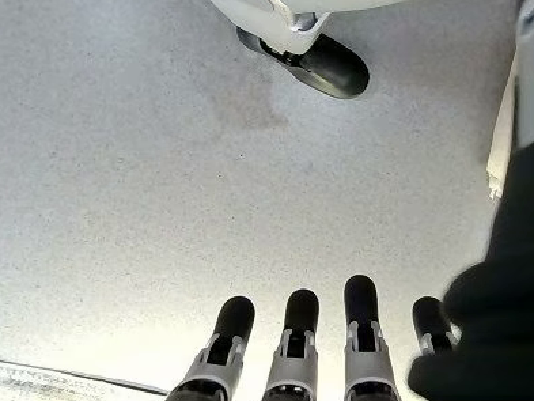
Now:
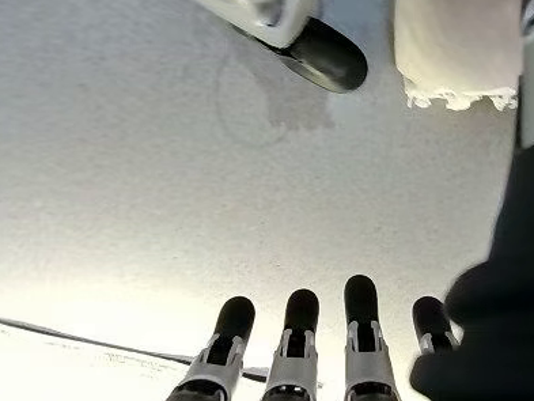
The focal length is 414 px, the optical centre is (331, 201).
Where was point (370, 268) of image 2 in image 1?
hidden
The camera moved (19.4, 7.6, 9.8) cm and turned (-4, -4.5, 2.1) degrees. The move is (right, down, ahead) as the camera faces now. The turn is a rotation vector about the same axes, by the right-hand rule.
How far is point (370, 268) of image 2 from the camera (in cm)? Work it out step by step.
In image 1: hidden, so can't triangulate
Depth by eye: about 65.6 cm
